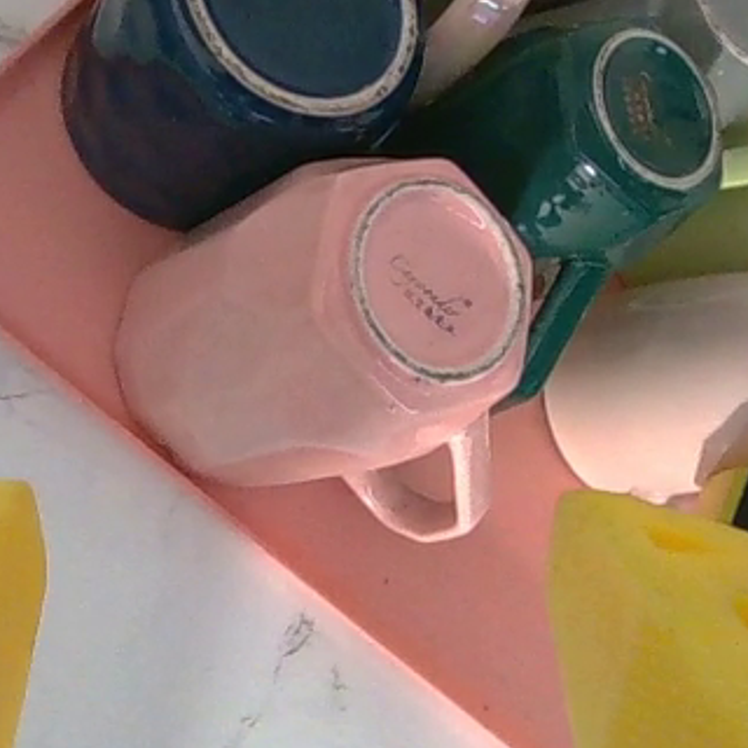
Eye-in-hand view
is the teal mug at (585,125) left or right of the tray at (8,218) in this picture? right
In image coordinates, is the faceted pink mug at (330,333) located right or left of the tray at (8,218)? right
Relative to where the tray at (8,218) is in the frame, is the faceted pink mug at (330,333) up or down? down
The teal mug at (585,125) is the goal: which vertical direction on screen gets the faceted pink mug at (330,333) there? up
